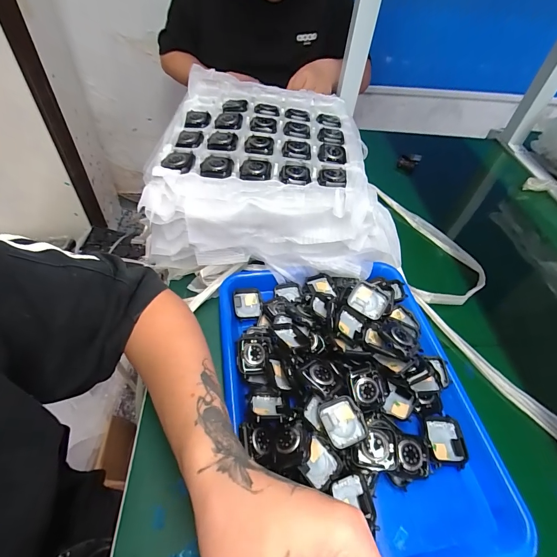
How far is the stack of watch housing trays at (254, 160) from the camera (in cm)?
52.2
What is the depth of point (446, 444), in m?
0.330
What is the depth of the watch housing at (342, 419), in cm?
31.5
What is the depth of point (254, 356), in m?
0.360
